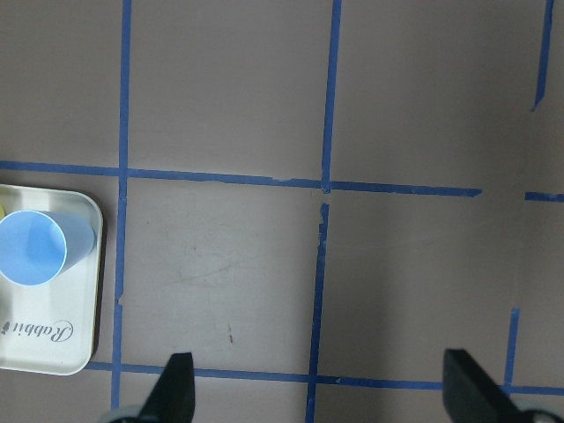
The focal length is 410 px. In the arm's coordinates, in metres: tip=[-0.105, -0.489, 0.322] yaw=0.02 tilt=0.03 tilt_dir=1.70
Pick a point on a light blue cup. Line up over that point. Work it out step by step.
Light blue cup: at (41, 242)
Where the gripper would land: (295, 239)
Error right in the picture ≈ -0.293 m
Error up in the picture ≈ 0.002 m
Picture right, in the arm's axes = (cos(yaw), sin(yaw)) = (cos(0.02), sin(0.02)) = (1.000, 0.020)
Picture up, in the arm's axes = (-sin(yaw), cos(yaw)) = (-0.020, 1.000)
Move = error right × picture right + error up × picture up = -0.293 × (1.000, 0.020) + 0.002 × (-0.020, 1.000) = (-0.293, -0.004) m
Target = tip + move = (-0.105, -0.489) + (-0.293, -0.004) = (-0.398, -0.493) m
Distance to move = √((-0.293)² + (-0.004)²) = 0.293 m
Lined up before the move (within 0.02 m)? 0.293 ≥ 0.02, so no
